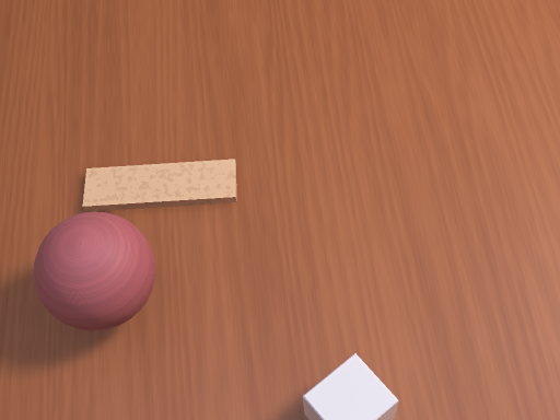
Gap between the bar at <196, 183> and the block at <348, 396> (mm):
133
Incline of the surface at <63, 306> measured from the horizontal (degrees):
64
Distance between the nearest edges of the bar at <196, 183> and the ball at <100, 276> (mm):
32
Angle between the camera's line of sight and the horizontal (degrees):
59
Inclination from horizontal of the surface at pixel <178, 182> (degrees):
0
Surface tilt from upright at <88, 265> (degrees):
67
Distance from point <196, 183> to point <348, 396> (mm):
175
